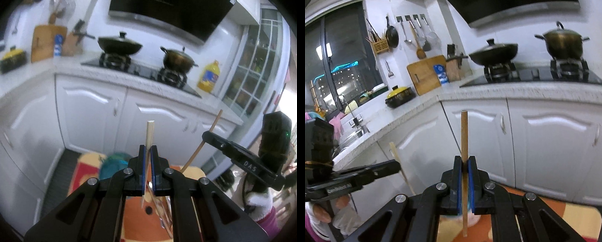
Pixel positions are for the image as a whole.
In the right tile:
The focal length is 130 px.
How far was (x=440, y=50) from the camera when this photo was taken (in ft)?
3.796

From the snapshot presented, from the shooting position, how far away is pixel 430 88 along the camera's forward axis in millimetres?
1091

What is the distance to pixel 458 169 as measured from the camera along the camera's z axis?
0.312ft

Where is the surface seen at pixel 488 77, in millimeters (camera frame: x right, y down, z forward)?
(217, -276, 768)

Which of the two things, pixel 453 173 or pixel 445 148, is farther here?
pixel 445 148

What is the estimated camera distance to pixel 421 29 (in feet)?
3.158

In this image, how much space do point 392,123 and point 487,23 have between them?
1035 millimetres

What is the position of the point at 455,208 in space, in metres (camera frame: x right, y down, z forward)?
(0.000, 0.051, 0.064)

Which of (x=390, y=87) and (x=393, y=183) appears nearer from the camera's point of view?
(x=393, y=183)

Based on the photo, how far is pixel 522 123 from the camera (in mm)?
521

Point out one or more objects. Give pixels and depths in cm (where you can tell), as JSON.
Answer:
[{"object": "wok", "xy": [494, 54], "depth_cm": 63.2}, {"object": "speckled counter", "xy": [524, 93], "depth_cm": 42.7}, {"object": "pot", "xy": [562, 41]}, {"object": "darker brown chopstick", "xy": [464, 133]}, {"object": "wooden utensil holder", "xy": [380, 45], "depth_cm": 92.9}, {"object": "pale chopstick", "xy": [394, 150]}]

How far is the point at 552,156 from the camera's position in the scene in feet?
1.540

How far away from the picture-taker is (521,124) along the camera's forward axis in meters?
0.531

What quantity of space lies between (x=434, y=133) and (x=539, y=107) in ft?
2.071

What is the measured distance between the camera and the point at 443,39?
107.1cm

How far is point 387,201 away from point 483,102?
0.803 meters

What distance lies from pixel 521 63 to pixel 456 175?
3.446ft

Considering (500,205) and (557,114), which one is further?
(557,114)
